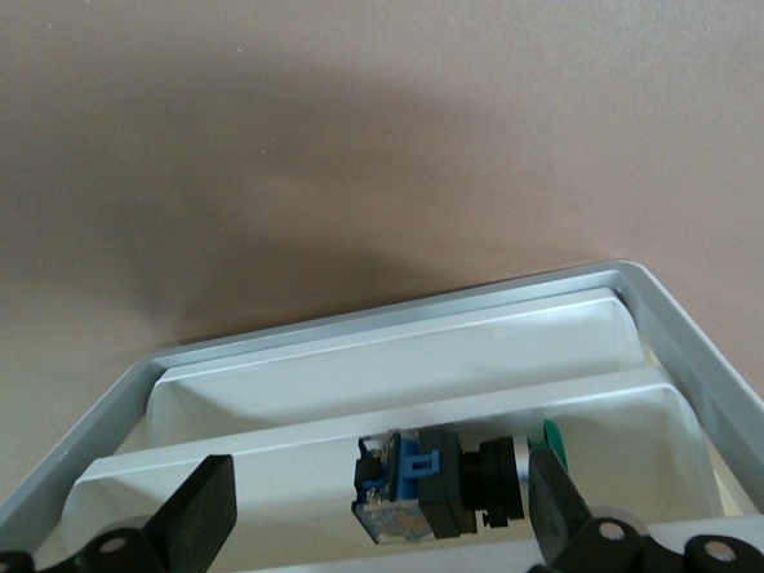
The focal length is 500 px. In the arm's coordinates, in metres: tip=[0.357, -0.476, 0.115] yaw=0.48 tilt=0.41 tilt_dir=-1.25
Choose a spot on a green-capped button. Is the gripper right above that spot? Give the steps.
Green-capped button: at (445, 485)
Spot straight below the gripper: (385, 463)
Gap right in the image ≈ 0.020 m
Gap up in the image ≈ -0.012 m
Image right, in the arm's axes = (cos(yaw), sin(yaw)) = (cos(0.48), sin(0.48)) = (0.887, 0.462)
Image up, in the arm's axes = (-sin(yaw), cos(yaw)) = (-0.462, 0.887)
Move = gap right × image right + gap up × image up = 0.020 × (0.887, 0.462) + (-0.012) × (-0.462, 0.887) = (0.023, -0.001) m
Target = tip + move = (0.357, -0.476) + (0.023, -0.001) = (0.380, -0.477) m
Length of the move = √(0.023² + (-0.001)²) = 0.023 m
Lined up (within 0.02 m)? 0.023 ≥ 0.02, so no
